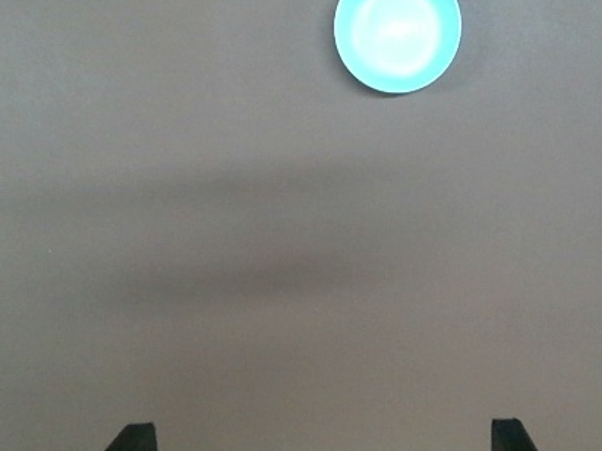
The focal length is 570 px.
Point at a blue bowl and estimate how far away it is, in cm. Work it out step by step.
Location: (396, 24)
Edge pixels: (334, 27), (460, 27)
Size in the image = 460 - 334 = 126 px
Real size ≈ 12.4 cm
Distance from the camera = focal length · real size / size in the image = 570 · 12.4 / 126 = 56.1 cm
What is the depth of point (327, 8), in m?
0.565
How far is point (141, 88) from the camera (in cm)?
58.5
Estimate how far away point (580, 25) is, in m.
0.565
